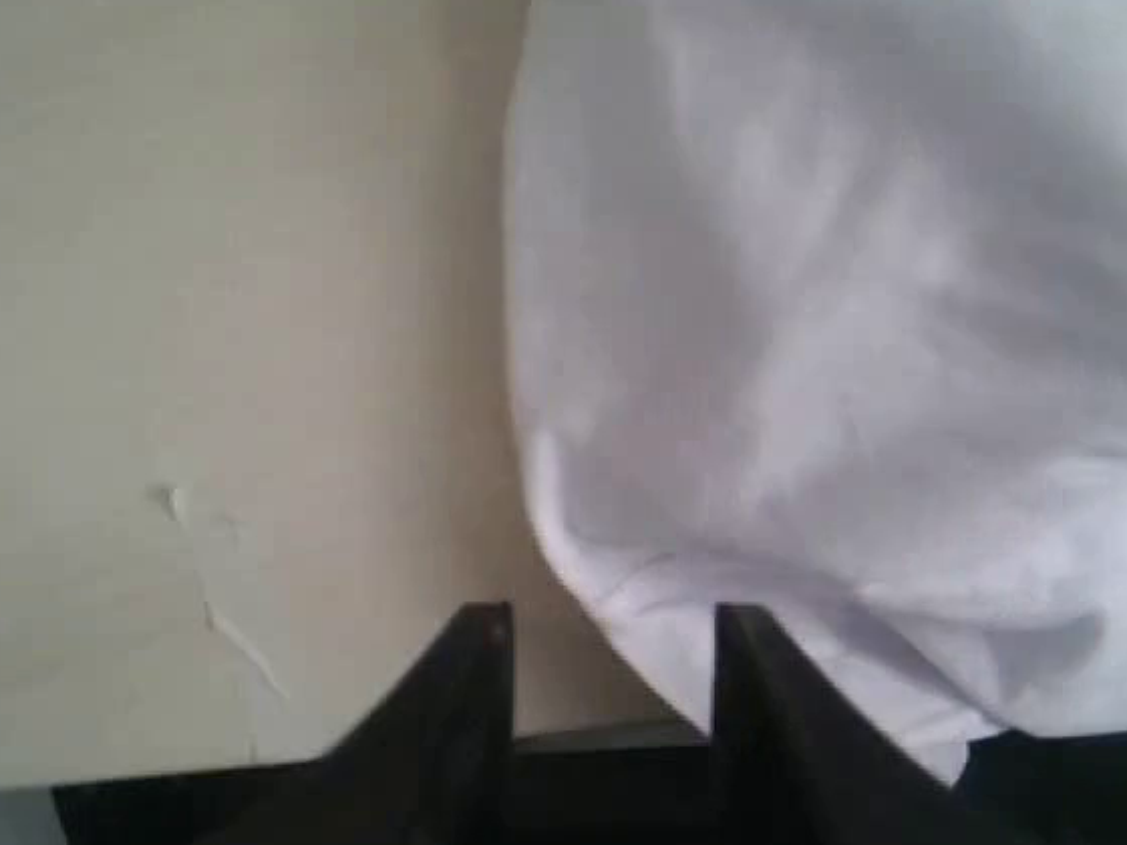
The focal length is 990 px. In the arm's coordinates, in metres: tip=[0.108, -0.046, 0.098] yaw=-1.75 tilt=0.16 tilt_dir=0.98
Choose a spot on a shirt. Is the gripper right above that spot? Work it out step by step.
Shirt: at (874, 336)
Going straight down, the gripper lands at: (685, 409)
Gap right in the picture ≈ 0.041 m
Gap up in the picture ≈ 0.018 m
Picture right, in the arm's axes = (cos(yaw), sin(yaw)) = (cos(-1.75), sin(-1.75)) = (-0.178, -0.984)
Picture up, in the arm's axes = (-sin(yaw), cos(yaw)) = (0.984, -0.178)
Move = gap right × picture right + gap up × picture up = 0.041 × (-0.178, -0.984) + 0.018 × (0.984, -0.178) = (0.010, -0.044) m
Goal = tip + move = (0.108, -0.046) + (0.010, -0.044) = (0.118, -0.090) m
Length of the move = √(0.010² + (-0.044)²) = 0.045 m
Lined up (within 0.02 m)? 0.045 ≥ 0.02, so no
